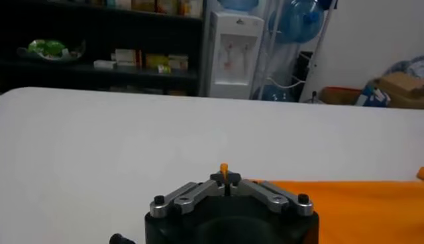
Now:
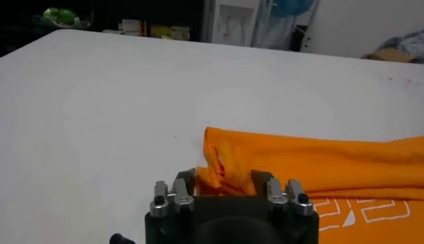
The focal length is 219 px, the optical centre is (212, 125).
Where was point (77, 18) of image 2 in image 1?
[65, 50]
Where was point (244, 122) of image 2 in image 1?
out of view
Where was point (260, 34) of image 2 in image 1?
[264, 62]
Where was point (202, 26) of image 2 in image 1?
[201, 57]
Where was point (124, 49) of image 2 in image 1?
[100, 119]
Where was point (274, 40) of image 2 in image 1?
[278, 66]
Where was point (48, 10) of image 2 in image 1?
[34, 42]
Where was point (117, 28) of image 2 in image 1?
[110, 58]
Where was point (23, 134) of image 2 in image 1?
out of view
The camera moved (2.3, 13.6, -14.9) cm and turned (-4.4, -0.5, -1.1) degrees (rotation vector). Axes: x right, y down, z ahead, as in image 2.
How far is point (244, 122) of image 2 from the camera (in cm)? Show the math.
In image 1: out of view, so can't triangulate
Depth by eye ≈ 31.9 cm
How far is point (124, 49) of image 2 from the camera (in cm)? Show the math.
In image 1: (100, 119)
Lens distortion: small
With the camera's turn undone = (100, 119) rotated by (4.4, 0.5, 1.1) degrees = (102, 100)
Parallax in y = 100 - 49 = 51 px
Pixels from centre = 100 - 125 = -25 px
Depth = (focal length * move down - pixels from centre * move ahead) / parallax = (219 * 13.6 - (-25) * (-14.9)) / 51 = (2978.4 - 372.5) / 51 = 2605.9 / 51 = 51.1 cm
